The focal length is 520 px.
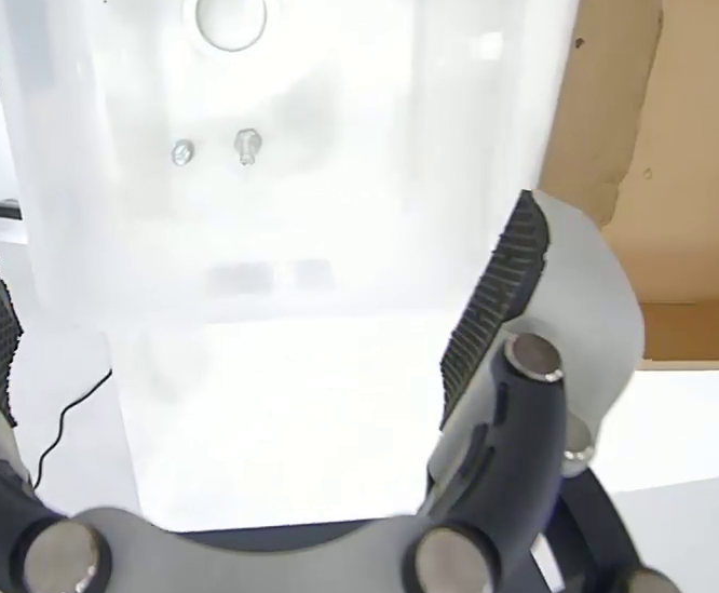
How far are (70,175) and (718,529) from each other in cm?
211.7

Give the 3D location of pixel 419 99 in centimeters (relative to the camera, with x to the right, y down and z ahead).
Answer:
(3.2, -10.9, 28.5)

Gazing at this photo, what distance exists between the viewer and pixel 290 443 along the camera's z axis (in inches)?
15.33

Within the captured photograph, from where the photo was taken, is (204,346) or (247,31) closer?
(247,31)

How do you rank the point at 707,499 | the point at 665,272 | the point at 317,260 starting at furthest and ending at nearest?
the point at 707,499 → the point at 665,272 → the point at 317,260

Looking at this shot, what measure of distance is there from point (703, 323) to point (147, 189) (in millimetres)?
352

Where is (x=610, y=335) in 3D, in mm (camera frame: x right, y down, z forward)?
(42, 6, 97)

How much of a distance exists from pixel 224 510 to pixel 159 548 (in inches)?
15.08

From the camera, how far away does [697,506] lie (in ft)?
5.70

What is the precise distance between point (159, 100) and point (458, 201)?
184 mm

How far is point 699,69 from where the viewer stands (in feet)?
1.00

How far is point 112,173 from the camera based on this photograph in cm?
27.0

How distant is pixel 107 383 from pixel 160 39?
108.9 cm

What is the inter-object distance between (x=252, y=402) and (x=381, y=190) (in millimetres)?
171

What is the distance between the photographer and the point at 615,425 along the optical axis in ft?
1.42

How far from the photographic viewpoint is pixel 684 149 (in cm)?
33.0

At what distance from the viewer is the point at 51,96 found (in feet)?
0.80

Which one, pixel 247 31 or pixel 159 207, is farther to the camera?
pixel 159 207

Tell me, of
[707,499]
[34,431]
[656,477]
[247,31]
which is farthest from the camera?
[707,499]

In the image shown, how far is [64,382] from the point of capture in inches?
45.01

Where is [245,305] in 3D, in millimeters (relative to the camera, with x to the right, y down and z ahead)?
(-52, 4, 228)

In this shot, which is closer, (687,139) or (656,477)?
(687,139)

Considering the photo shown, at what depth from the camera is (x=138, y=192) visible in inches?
10.98
